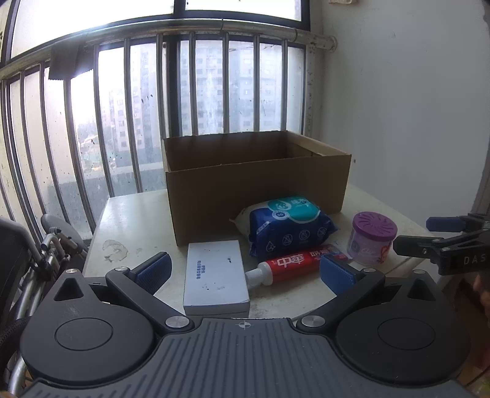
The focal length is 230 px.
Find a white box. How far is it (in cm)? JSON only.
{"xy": [216, 275], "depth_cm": 21.2}
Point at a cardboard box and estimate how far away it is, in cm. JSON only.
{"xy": [257, 190], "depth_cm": 30.6}
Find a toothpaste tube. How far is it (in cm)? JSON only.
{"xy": [291, 266], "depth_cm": 24.4}
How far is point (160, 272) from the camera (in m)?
0.114
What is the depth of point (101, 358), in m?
0.039
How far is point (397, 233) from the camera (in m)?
0.308
